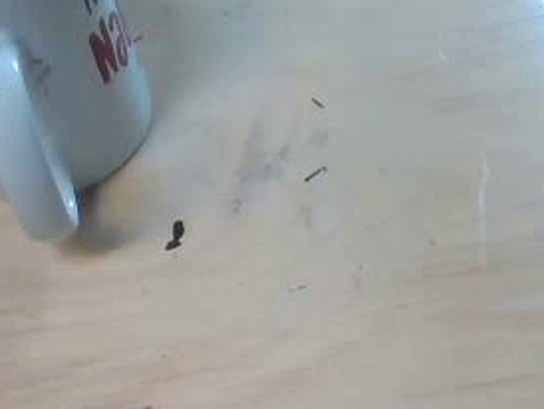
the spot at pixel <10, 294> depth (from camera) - 437 mm
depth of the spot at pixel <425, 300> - 406 mm
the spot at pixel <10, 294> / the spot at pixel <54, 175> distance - 59 mm
